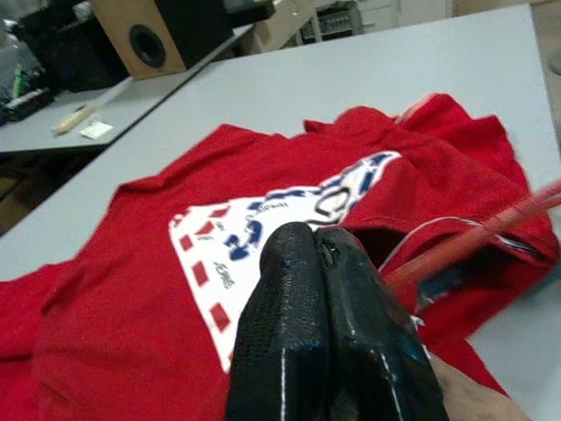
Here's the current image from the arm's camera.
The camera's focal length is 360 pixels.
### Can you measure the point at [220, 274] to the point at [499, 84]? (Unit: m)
My estimate is 0.413 metres.

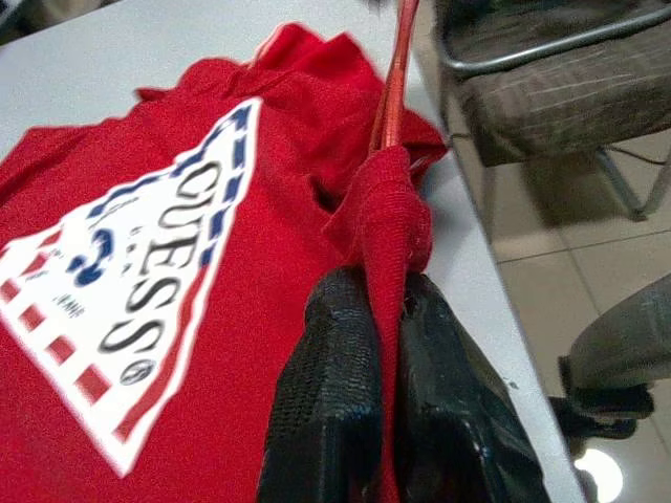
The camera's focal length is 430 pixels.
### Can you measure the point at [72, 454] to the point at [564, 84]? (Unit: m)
My estimate is 0.838 metres.

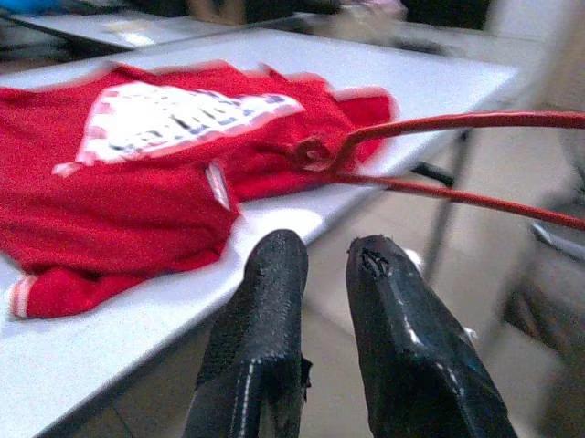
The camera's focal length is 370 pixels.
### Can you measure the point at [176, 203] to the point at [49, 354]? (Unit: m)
My estimate is 0.112 metres.

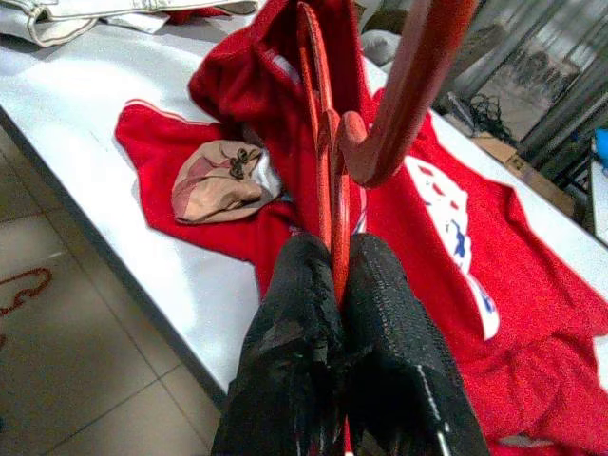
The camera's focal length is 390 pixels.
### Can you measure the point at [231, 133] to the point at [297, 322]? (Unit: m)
My estimate is 0.301 metres.

